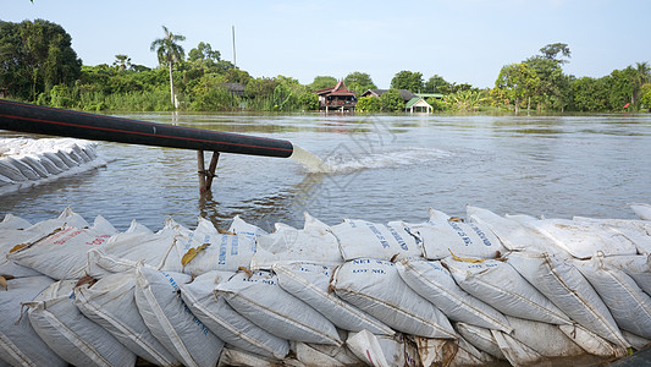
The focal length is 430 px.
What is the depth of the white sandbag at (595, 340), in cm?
230.7
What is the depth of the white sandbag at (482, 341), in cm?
225.2
